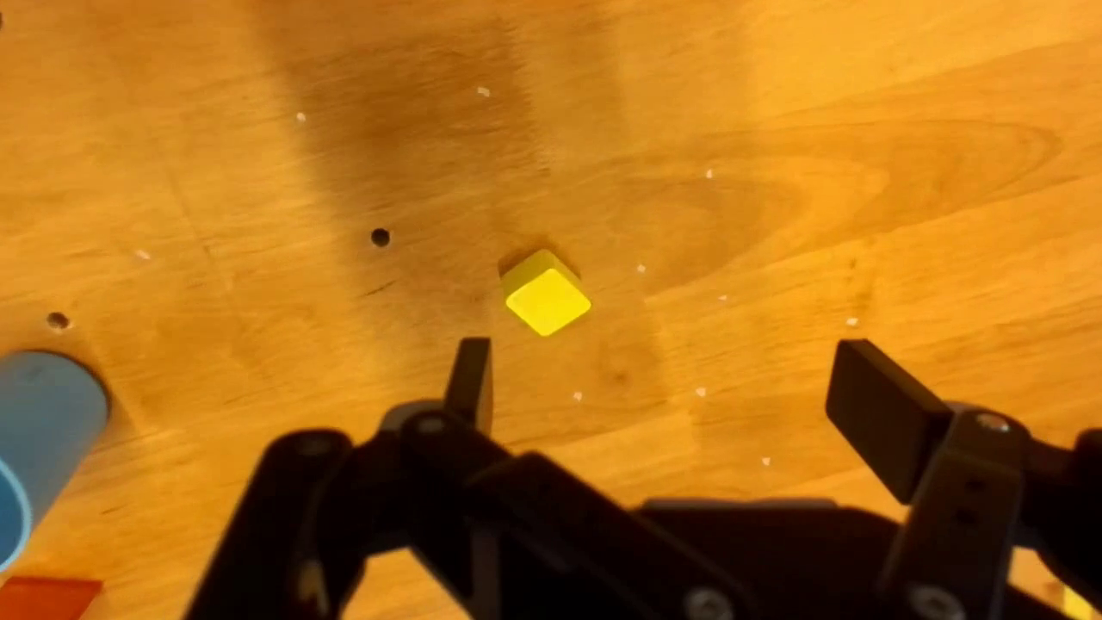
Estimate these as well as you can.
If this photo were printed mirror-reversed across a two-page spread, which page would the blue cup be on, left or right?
right

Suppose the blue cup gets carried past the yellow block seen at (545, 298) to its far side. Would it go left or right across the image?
right

